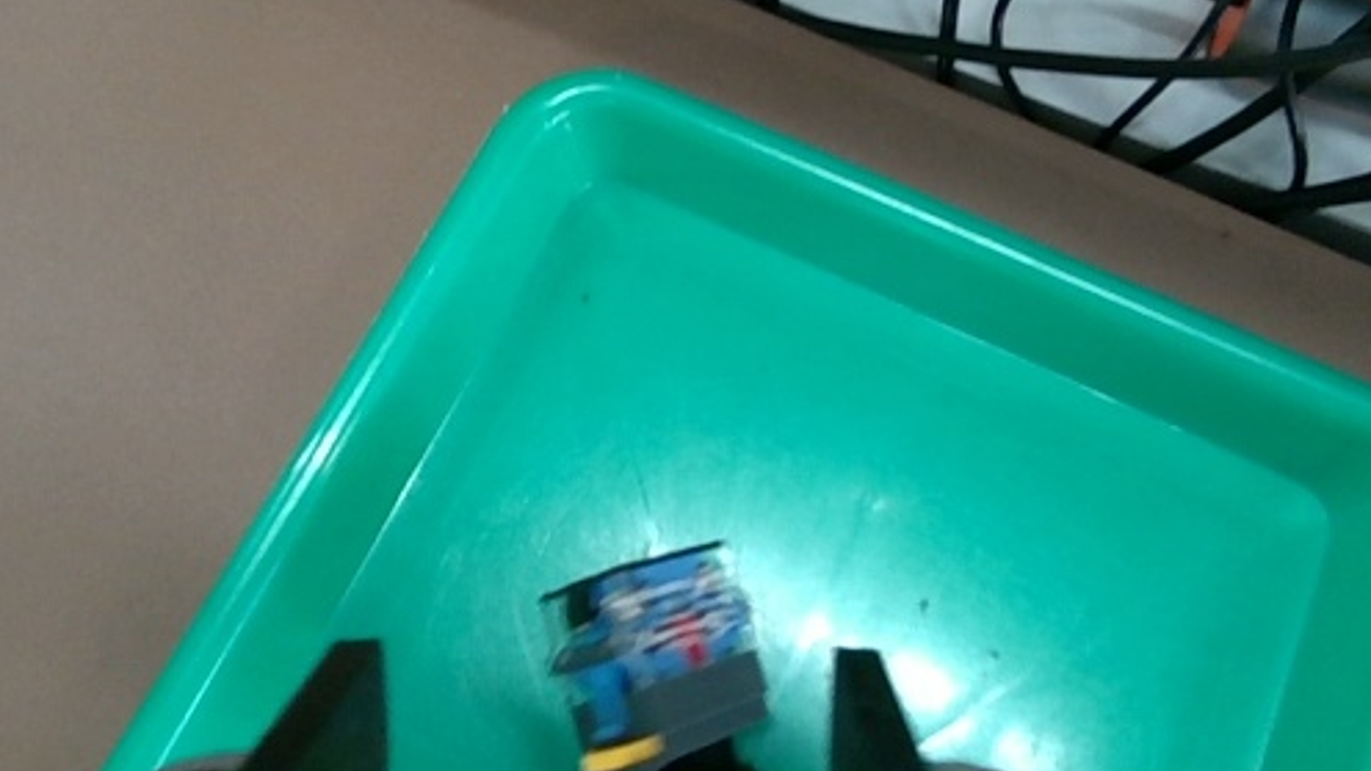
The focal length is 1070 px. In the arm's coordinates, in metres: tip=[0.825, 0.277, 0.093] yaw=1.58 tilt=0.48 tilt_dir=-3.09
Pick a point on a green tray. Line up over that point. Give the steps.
Green tray: pixel (1154, 559)
Going straight down, the gripper lands at: (633, 701)
Gap right in the picture ≈ 0.125 m
Gap up in the picture ≈ 0.031 m
Picture right, in the arm's axes = (cos(yaw), sin(yaw)) = (cos(1.58), sin(1.58)) = (-0.009, 1.000)
Picture up, in the arm's axes = (-sin(yaw), cos(yaw)) = (-1.000, -0.009)
Move = gap right × picture right + gap up × picture up = 0.125 × (-0.009, 1.000) + 0.031 × (-1.000, -0.009) = (-0.032, 0.125) m
New position = tip + move = (0.825, 0.277) + (-0.032, 0.125) = (0.793, 0.402) m
Distance to move = √((-0.032)² + 0.125²) = 0.129 m
Lined up before the move (within 0.02 m)? 0.129 ≥ 0.02, so no
